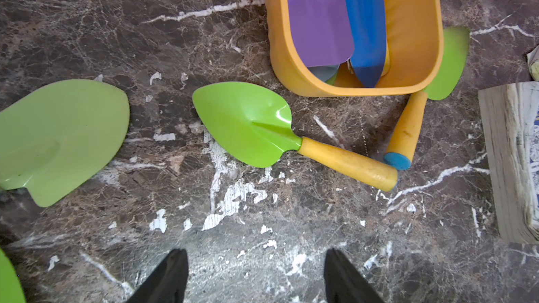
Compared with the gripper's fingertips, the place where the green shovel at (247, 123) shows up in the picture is higher.
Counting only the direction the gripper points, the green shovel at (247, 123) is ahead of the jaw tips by 14 centimeters.
